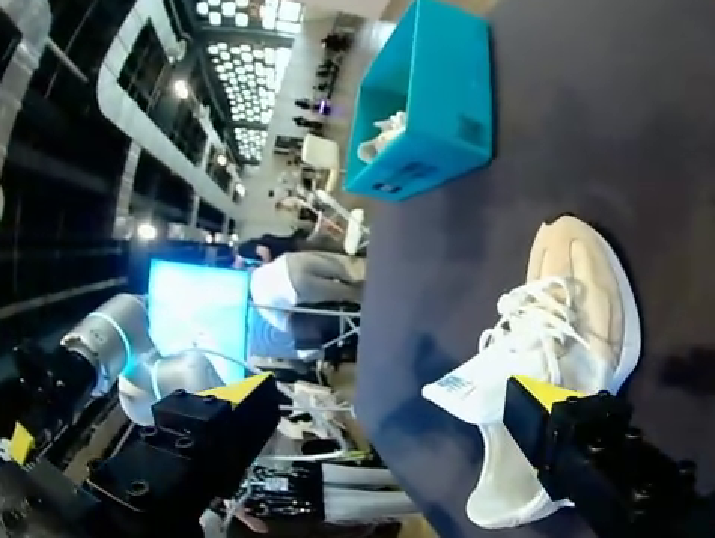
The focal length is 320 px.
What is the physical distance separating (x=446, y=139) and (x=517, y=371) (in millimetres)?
318

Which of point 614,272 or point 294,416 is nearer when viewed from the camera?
point 614,272

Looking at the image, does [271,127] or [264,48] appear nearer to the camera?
[264,48]

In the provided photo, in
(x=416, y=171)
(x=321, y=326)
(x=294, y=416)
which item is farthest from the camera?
(x=294, y=416)

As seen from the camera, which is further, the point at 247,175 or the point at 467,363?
the point at 247,175

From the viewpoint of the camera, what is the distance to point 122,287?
4630 millimetres

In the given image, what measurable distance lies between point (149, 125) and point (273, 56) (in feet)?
9.202

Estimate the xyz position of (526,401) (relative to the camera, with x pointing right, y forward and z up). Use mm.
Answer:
(54, 87, -44)

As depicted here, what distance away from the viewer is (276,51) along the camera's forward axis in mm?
5172

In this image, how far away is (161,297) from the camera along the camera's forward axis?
1602mm

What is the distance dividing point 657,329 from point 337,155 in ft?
10.383

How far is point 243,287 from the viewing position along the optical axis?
172.4cm

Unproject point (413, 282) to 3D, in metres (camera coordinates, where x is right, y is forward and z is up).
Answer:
(0.114, 0.642, -0.028)

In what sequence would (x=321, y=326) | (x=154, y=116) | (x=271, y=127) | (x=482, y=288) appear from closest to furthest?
(x=482, y=288) → (x=321, y=326) → (x=154, y=116) → (x=271, y=127)

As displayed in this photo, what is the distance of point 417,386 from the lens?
0.574 metres

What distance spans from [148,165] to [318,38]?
4053 mm

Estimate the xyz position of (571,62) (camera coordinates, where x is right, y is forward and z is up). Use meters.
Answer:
(0.246, 0.252, 0.248)

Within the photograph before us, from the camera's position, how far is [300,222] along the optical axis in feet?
20.204

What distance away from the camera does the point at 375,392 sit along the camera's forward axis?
2.631ft

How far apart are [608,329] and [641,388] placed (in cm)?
7.3

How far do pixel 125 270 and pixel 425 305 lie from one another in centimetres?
603.8

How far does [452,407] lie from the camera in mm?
176

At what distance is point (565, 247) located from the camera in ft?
0.704
